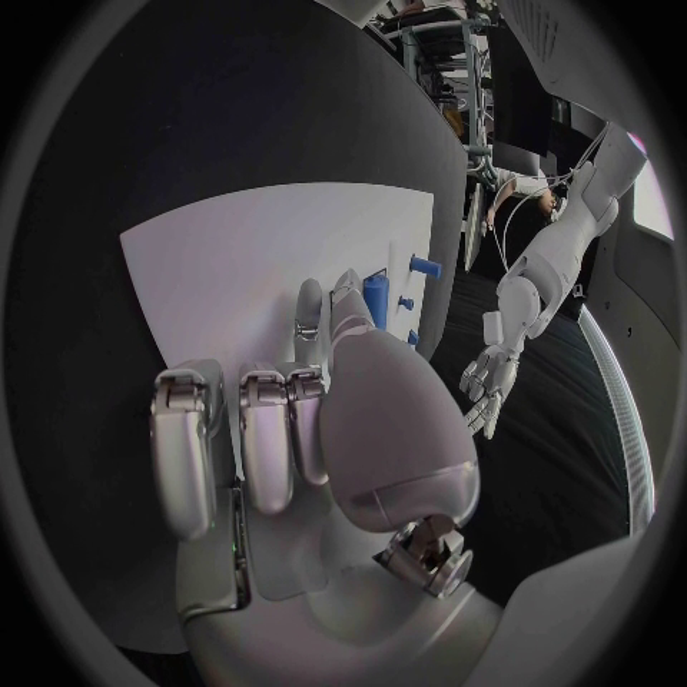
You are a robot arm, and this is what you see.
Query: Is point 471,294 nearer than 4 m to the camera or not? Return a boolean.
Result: True
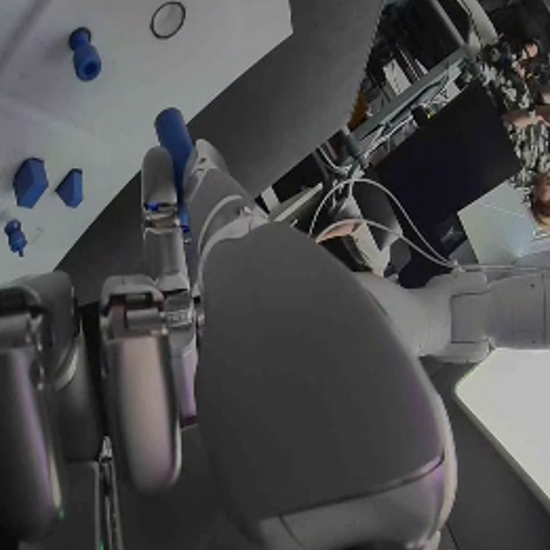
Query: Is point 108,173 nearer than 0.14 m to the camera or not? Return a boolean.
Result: False
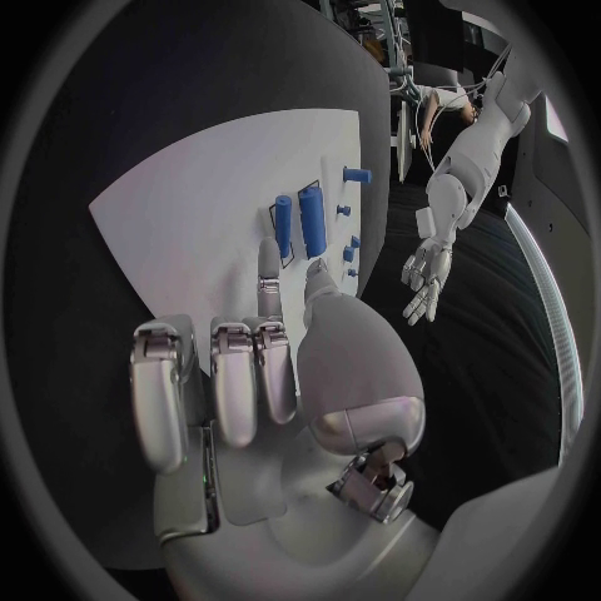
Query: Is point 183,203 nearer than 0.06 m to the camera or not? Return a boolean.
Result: False
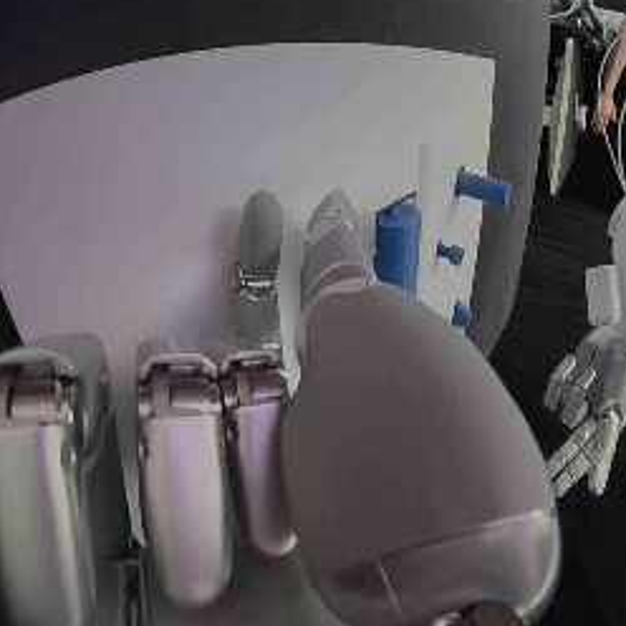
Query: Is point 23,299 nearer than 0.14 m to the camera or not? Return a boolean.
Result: True
